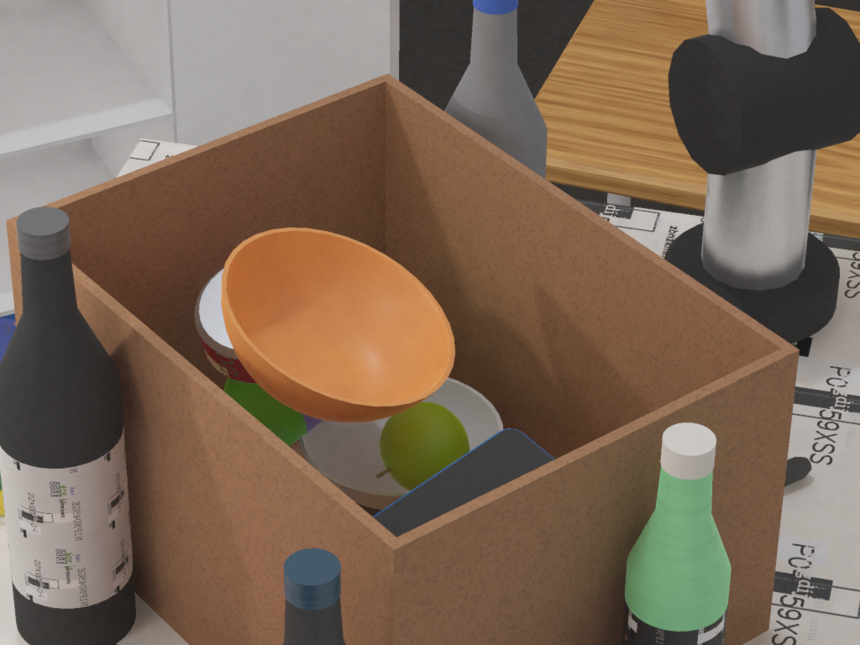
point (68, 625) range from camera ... 1.7 metres.
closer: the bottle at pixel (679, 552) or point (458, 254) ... The bottle at pixel (679, 552).
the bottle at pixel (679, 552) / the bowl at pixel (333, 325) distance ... 0.3 metres.
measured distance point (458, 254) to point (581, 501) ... 0.4 metres.
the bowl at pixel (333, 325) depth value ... 1.8 metres.
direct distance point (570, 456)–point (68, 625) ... 0.4 metres.
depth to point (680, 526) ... 1.6 metres.
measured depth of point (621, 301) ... 1.7 metres.
